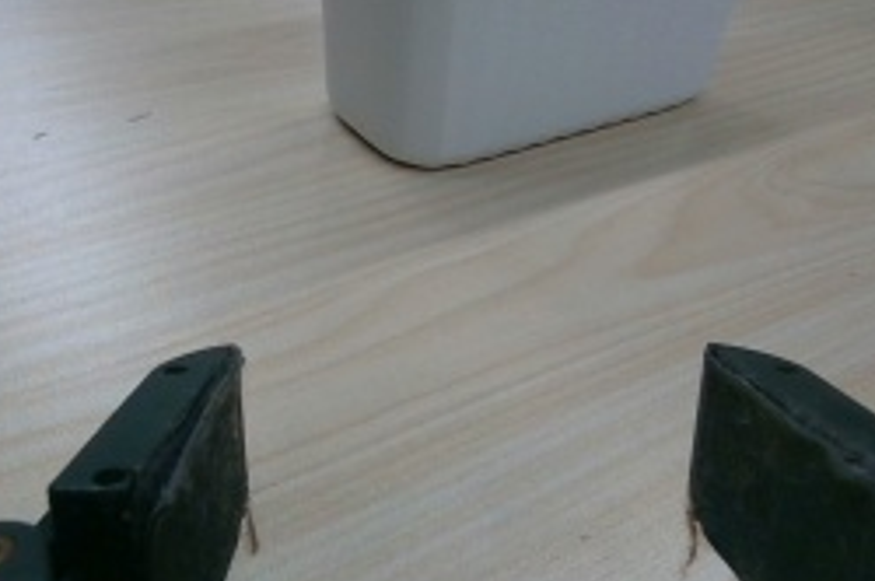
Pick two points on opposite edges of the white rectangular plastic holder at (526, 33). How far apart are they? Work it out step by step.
Physical size ≈ 14.2 cm
Edges: (327, 43), (719, 43)
Size in pixels = 719 - 327 = 392 px
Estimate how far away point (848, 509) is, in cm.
6.9
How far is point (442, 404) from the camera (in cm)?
17.0
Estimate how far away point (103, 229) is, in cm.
21.4
